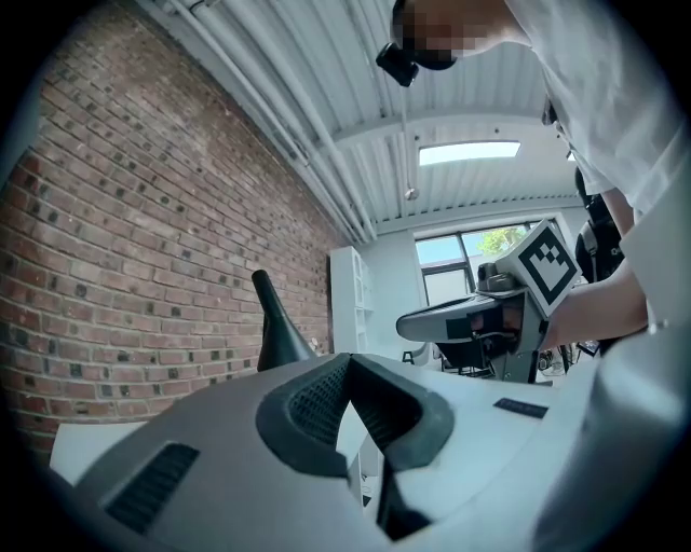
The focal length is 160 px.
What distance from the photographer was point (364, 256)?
301.0 centimetres

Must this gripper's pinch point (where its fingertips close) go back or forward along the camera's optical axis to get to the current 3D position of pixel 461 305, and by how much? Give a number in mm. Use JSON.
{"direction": "forward", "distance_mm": 27}

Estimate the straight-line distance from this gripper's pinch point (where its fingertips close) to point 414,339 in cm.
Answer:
8.7

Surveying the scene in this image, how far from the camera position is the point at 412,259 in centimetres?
272.7

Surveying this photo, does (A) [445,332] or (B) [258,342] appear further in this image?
(B) [258,342]

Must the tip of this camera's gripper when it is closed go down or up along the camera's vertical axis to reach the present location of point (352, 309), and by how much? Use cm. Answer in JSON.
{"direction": "down", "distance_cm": 29.3}

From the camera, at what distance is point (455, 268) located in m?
2.72

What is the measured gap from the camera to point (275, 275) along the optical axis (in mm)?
1034

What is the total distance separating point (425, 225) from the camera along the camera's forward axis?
2.80 m

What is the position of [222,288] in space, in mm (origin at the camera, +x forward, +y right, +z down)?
(664, -585, 67)

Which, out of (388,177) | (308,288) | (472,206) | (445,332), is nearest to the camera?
(445,332)

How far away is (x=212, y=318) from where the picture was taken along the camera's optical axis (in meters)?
0.59

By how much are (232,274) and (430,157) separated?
74.09 inches

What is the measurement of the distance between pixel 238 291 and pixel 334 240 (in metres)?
1.56

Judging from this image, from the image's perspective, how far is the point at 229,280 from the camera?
70.6 cm

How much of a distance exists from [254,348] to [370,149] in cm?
216.4

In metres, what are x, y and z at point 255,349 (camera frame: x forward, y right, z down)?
(0.775, -0.497, 0.412)

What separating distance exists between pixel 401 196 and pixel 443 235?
124.9 cm

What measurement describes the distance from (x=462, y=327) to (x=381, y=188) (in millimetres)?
2510

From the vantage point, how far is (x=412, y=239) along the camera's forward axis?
2.83 meters

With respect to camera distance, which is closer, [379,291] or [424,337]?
[424,337]

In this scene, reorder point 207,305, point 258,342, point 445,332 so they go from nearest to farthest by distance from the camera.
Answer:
point 445,332 → point 207,305 → point 258,342

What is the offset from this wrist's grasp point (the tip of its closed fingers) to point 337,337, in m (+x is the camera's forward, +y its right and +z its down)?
(1.423, -0.101, 0.571)

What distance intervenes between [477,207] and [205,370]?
395.3 cm

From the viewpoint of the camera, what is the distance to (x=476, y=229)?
8.862 ft

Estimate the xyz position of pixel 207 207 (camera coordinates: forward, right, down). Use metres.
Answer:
(0.610, -0.664, -0.320)

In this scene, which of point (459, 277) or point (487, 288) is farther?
point (459, 277)
